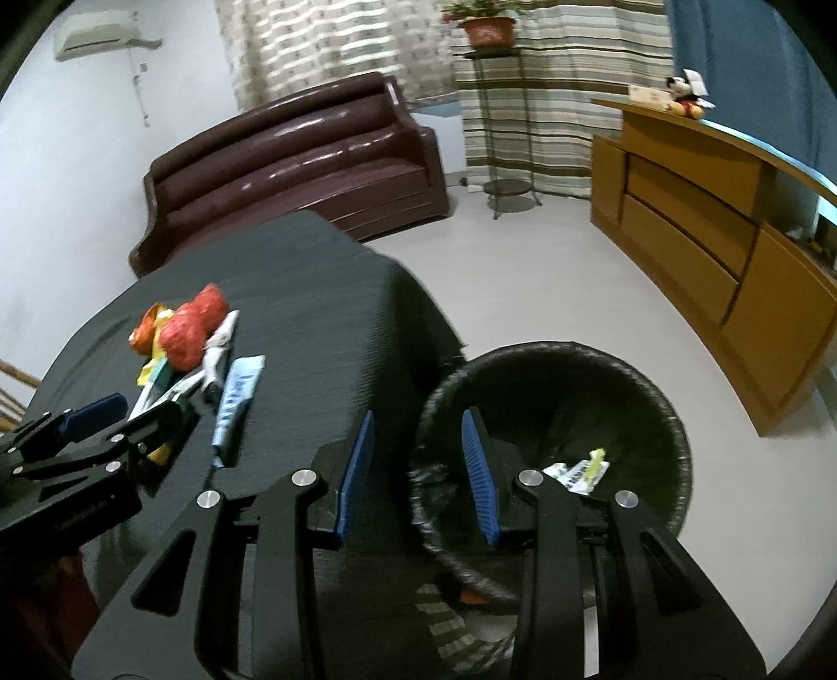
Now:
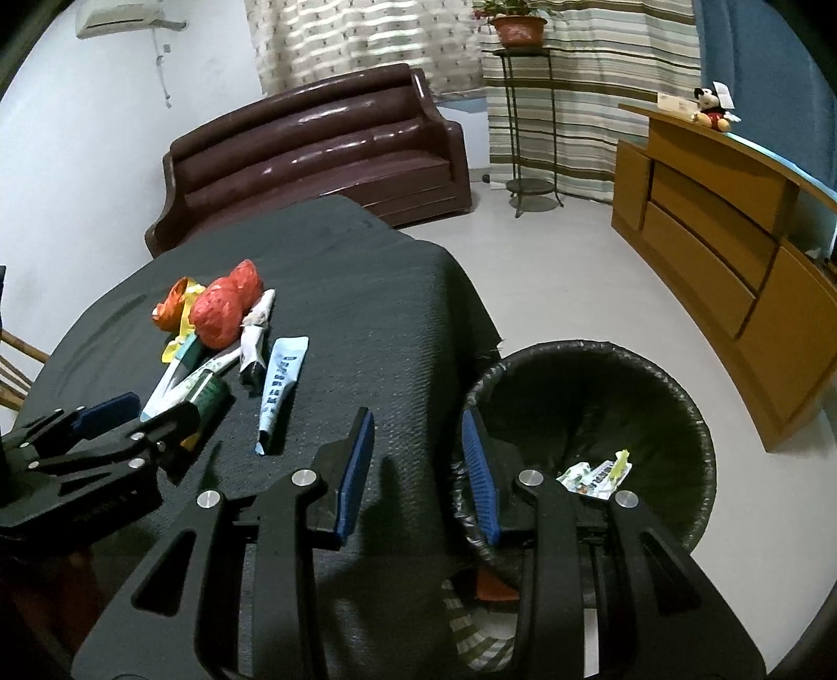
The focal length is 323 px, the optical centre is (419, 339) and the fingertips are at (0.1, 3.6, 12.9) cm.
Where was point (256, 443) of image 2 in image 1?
[215, 457]
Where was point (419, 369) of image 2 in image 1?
[361, 382]
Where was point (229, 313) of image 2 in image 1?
[193, 336]
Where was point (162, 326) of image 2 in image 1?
[139, 350]
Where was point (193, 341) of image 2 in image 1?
[165, 364]
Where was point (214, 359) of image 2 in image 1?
[182, 380]
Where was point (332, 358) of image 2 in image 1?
[286, 375]
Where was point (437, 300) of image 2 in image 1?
[384, 312]
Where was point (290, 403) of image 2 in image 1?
[244, 419]
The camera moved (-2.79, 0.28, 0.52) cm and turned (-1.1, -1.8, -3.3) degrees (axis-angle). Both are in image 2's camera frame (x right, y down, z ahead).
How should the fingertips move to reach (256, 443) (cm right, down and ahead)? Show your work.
Match in image 1: (215, 457)
Lens distortion: too large to triangulate
Depth by eye ≈ 14.6 cm
Right of the camera ≈ -8.5 cm
Down from the camera ≈ 5.4 cm
From the fingertips = (right, down, depth) − fingertips = (-8.5, 5.4, 14.6) − (0.1, 3.6, 12.9) = (-8.6, 1.8, 1.7) cm
Is that point where the fingertips would close? no
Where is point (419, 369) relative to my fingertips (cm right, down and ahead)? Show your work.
Match in image 1: (361, 382)
Lens distortion: small
Corrected for the turn = (361, 382) rotated by (1.1, 1.8, 3.3) degrees = (369, 372)
Disparity in x = 369 − 419 = -50 px
Pixels from centre = 369 − 419 = -50 px
Depth = (focal length × move right − pixels from centre × move ahead) / disparity = (323 × (-2.79) − (-50) × 0.52) / (-50) = (-901.17 − (-26)) / (-50) = -875.17 / (-50) = 17.5 cm
Right of the camera = (x − centre x) × depth / focal length = (419 − 419) × 17.5 / 323 = 0.0 cm
Down from the camera = (y − centre y) × depth / focal length = (369 − 339) × 17.5 / 323 = 1.6 cm
From the fingertips = (right, down, depth) − fingertips = (0.0, 1.6, 17.5) − (0.1, 3.6, 12.9) = (-0.1, -2.0, 4.6) cm
Is that point where the fingertips would close? no
